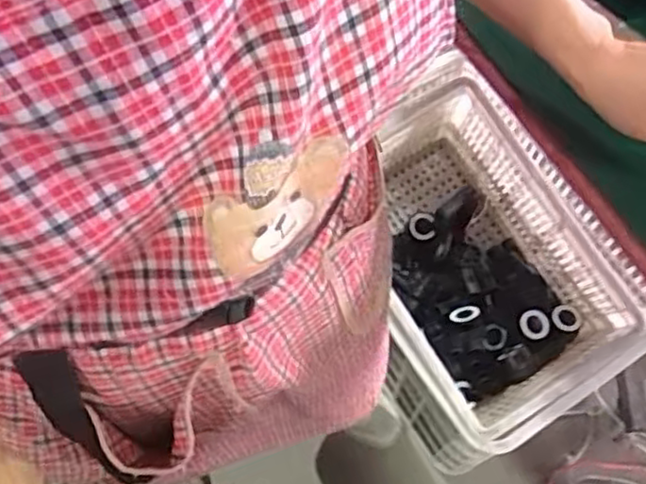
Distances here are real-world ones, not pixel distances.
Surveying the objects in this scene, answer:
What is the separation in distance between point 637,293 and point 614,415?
0.365 m

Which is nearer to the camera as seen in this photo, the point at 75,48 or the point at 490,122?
the point at 75,48

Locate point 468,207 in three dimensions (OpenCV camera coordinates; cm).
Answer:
(24.9, -6.0, 115.6)

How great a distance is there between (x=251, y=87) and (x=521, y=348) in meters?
0.951

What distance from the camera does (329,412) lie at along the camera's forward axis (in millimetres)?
704

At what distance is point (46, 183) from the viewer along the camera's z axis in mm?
226

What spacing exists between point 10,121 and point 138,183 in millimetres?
51

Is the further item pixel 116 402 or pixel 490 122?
pixel 490 122

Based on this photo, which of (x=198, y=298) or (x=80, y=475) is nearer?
(x=198, y=298)

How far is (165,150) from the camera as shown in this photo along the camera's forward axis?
0.782 ft

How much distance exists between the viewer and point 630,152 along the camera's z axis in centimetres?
56.8

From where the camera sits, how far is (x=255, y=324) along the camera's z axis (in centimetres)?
41.8

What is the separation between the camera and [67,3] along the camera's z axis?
0.187 meters

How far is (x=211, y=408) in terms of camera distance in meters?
0.489

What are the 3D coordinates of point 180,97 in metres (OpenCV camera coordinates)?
(-0.046, -0.047, 0.224)

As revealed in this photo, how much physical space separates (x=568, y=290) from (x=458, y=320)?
19.2 centimetres

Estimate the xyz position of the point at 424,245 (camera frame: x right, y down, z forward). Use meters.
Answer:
(0.177, 0.006, 1.176)

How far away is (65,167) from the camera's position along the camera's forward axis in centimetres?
22.5

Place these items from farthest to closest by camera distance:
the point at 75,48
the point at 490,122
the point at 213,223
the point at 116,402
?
the point at 490,122
the point at 116,402
the point at 213,223
the point at 75,48

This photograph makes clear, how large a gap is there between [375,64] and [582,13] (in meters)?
0.257

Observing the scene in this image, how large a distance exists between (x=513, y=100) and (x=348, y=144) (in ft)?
1.112

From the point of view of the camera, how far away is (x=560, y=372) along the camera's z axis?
3.273ft

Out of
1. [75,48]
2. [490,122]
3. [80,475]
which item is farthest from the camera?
[490,122]
